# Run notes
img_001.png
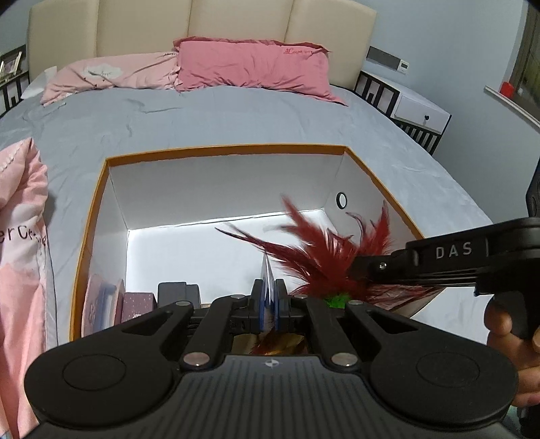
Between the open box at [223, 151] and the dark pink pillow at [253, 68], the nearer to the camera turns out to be the open box.
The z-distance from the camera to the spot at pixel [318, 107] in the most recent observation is 32.6 inches.
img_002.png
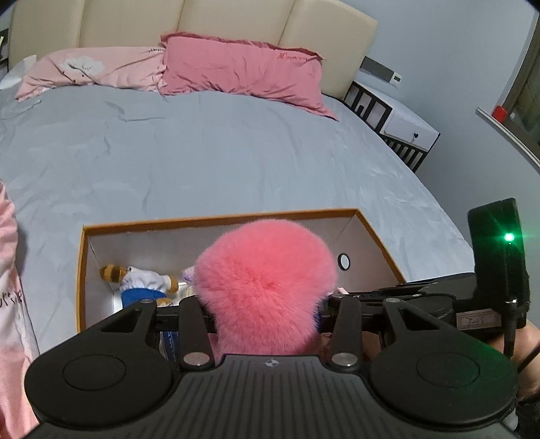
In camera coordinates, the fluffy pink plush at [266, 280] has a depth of 4.3 inches.
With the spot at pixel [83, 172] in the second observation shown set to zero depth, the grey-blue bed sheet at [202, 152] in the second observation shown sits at 5.6 inches.
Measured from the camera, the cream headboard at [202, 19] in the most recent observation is 30.8 inches away.
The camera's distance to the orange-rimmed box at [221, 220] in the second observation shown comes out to 9.0 inches.
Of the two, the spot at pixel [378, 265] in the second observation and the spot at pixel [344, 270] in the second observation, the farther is the spot at pixel [344, 270] in the second observation.
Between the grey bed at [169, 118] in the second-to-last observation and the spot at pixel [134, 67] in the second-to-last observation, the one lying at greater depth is the spot at pixel [134, 67] in the second-to-last observation.
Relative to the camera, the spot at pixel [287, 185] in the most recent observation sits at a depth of 19.9 inches.
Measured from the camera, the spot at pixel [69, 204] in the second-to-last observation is 12.3 inches away.
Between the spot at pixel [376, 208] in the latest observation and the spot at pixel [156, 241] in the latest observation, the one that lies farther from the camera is the spot at pixel [376, 208] in the latest observation.
